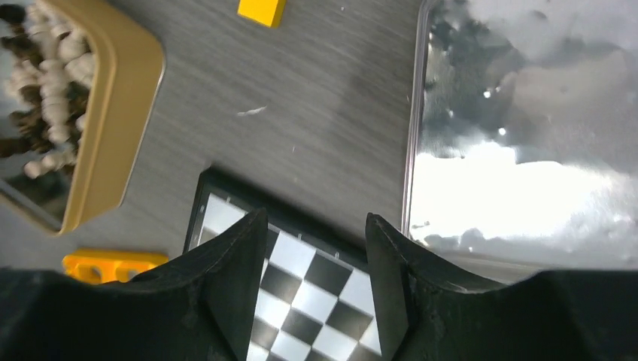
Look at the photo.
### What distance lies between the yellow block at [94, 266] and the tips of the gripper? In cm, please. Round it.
33

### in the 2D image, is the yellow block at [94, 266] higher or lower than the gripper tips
lower

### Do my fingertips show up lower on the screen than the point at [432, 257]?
no

